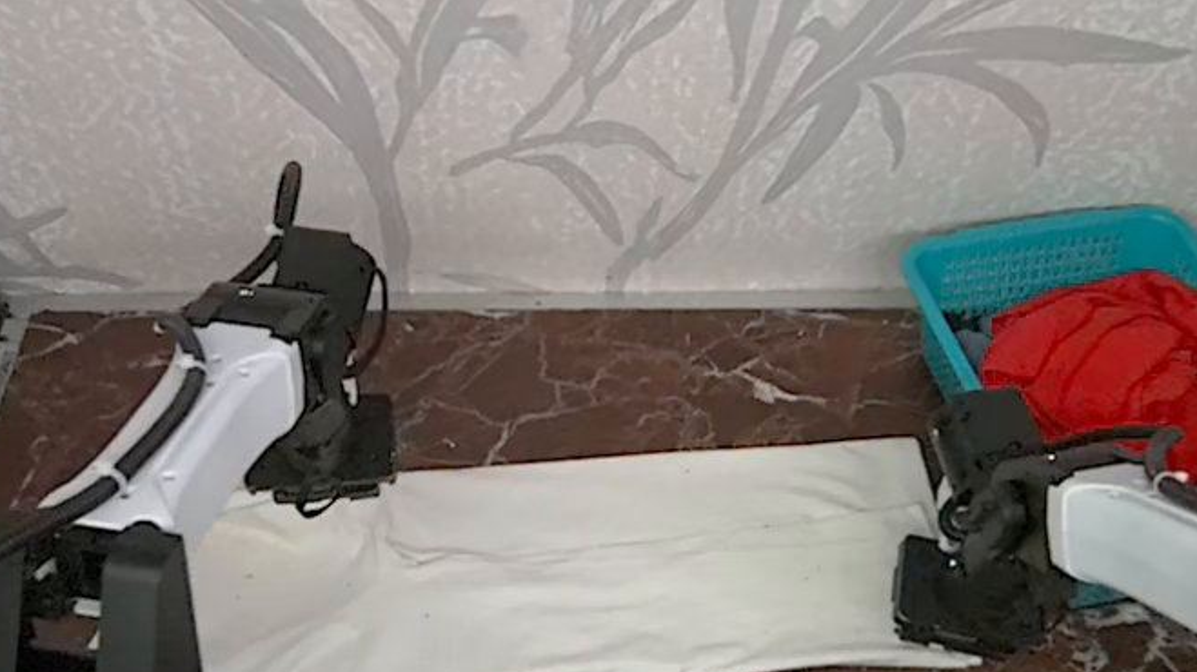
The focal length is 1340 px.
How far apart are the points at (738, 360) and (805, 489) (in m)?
0.16
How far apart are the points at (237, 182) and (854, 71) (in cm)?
54.1
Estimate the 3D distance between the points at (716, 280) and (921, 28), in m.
0.30
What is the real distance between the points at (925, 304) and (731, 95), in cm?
23.8
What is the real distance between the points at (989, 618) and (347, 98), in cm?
65.4
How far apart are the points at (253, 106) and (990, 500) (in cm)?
68.8
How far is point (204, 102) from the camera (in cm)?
111.7
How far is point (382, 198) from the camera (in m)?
1.20
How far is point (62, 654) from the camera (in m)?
0.59
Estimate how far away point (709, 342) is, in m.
1.22
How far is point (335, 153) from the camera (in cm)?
115.9
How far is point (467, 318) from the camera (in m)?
1.24
